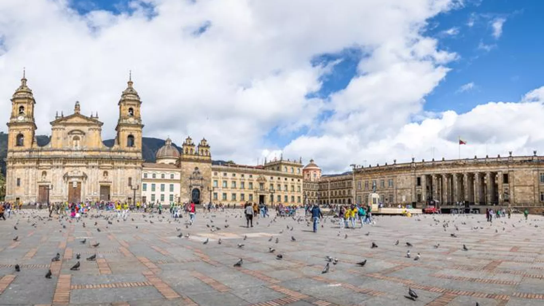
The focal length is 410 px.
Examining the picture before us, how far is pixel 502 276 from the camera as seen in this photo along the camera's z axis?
368 inches

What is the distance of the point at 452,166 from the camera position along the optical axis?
7919 cm

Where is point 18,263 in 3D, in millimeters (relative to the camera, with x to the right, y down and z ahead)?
(-6465, 2814, 10344)

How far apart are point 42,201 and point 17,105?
17901 millimetres

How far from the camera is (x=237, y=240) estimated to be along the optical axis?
17.1 meters

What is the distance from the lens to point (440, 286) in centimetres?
837

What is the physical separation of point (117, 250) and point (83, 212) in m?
32.5

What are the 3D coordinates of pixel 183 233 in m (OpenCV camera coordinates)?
(-4.35, 3.96, 19.92)

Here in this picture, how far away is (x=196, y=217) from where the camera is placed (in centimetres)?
3912

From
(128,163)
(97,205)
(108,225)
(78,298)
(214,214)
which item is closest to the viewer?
(78,298)

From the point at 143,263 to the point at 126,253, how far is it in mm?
2159

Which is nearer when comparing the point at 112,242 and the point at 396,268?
the point at 396,268

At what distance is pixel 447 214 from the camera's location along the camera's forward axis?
2403 inches

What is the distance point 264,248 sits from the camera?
14328mm

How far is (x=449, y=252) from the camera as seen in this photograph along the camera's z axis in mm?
13383

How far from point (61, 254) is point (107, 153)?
217 feet

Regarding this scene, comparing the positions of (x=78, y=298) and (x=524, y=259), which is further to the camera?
(x=524, y=259)

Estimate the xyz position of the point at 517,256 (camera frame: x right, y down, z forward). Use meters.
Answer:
(7.54, 3.18, 12.45)

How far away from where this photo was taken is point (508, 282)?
8.75 metres

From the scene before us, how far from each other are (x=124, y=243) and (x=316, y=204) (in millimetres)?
11374

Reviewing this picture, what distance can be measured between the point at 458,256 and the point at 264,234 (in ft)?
31.2

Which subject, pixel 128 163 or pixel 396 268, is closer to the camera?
pixel 396 268

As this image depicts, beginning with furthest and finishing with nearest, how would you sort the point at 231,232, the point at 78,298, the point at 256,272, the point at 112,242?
the point at 231,232 → the point at 112,242 → the point at 256,272 → the point at 78,298
